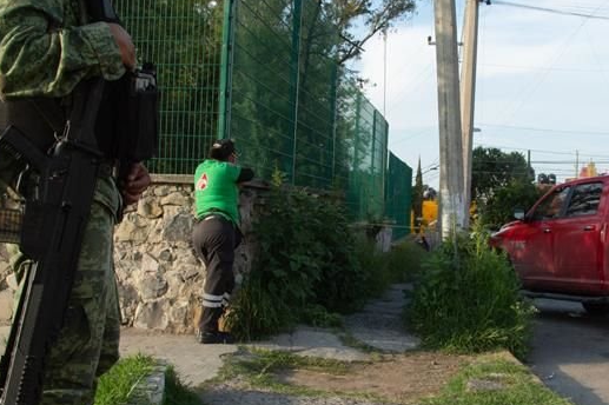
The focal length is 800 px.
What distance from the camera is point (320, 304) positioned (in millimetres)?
7882

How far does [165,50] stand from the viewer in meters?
6.94

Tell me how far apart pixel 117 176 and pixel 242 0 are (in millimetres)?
4606

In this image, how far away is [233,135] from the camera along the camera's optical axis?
22.3 ft

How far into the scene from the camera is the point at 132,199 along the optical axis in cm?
281

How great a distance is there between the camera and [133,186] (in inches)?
106

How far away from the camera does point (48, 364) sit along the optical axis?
7.60ft

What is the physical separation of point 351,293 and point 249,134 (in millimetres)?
2097

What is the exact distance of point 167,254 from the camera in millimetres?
6513

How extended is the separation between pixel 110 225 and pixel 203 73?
4.46 meters

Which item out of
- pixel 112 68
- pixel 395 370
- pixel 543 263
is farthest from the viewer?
pixel 543 263

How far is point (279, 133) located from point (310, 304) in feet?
5.96

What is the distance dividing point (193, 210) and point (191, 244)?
31cm

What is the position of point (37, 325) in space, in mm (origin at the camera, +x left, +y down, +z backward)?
(725, 336, -2228)

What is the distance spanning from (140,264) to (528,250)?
217 inches

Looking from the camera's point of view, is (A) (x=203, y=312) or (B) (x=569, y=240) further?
(B) (x=569, y=240)

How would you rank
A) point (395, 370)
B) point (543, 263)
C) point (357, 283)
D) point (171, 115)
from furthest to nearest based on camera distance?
1. point (543, 263)
2. point (357, 283)
3. point (171, 115)
4. point (395, 370)

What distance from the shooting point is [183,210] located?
257 inches

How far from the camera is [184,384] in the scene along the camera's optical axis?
15.6 feet

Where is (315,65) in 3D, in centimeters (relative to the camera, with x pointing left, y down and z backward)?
(-13, -164, -960)

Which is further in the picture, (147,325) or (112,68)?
(147,325)

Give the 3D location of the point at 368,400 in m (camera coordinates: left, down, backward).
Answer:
(-0.37, 1.16, -4.62)
